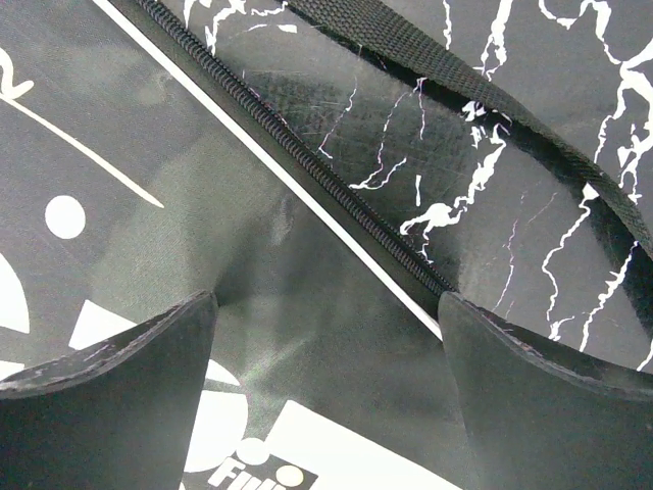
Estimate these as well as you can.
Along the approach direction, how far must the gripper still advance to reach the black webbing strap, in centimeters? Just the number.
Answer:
6.3
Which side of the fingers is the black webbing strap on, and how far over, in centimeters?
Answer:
1.4 to the right
